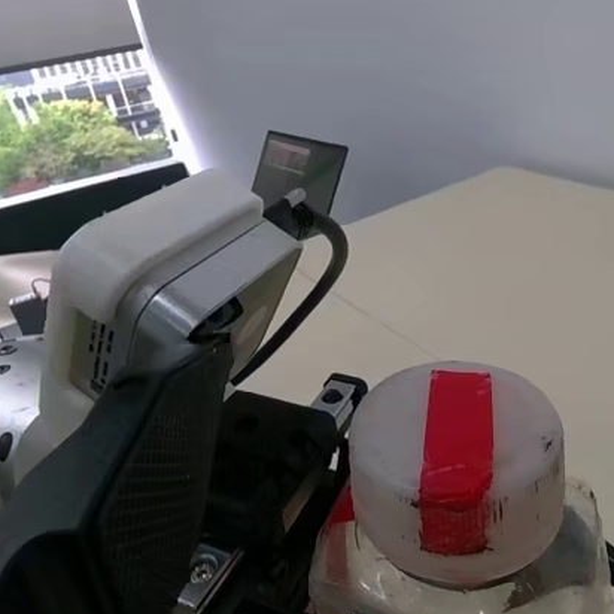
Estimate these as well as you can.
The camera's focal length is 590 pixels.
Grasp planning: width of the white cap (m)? 0.036 meters or so.
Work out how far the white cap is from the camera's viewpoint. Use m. 0.089 meters, roughly.
